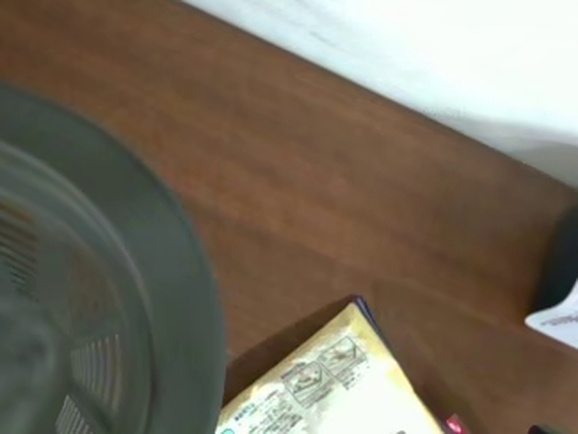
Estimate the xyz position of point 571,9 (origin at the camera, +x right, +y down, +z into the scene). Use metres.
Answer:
(0.172, -0.126, 0.377)

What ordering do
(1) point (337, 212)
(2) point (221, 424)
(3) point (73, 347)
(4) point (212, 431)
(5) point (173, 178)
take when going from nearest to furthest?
(4) point (212, 431) → (3) point (73, 347) → (2) point (221, 424) → (5) point (173, 178) → (1) point (337, 212)

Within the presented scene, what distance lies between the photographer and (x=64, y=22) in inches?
17.36

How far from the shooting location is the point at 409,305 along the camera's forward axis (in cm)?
48.0

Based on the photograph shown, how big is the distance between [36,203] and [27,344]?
9.51 inches

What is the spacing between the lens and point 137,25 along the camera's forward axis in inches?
18.07

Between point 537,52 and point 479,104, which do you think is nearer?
point 537,52

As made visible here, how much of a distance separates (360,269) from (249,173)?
118mm

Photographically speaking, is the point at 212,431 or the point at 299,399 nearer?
the point at 212,431

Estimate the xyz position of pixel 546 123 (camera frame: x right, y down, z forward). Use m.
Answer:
(0.207, -0.074, 0.490)

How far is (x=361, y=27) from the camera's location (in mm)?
450

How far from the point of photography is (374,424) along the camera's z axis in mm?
407

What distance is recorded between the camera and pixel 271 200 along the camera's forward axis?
46.2cm

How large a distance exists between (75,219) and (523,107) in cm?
41.8

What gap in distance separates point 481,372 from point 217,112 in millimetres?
304

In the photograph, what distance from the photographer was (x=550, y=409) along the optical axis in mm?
500

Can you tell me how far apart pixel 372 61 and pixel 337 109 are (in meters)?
0.047

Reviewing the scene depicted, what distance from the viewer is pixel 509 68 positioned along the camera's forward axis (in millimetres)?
442

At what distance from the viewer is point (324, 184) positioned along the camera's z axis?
0.480 m

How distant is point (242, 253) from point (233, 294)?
0.033 m

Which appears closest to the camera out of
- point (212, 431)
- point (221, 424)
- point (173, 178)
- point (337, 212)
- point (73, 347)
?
point (212, 431)

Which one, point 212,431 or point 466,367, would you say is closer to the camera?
point 212,431

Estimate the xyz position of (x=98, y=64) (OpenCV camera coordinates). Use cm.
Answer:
(-14.7, -11.7, 44.2)
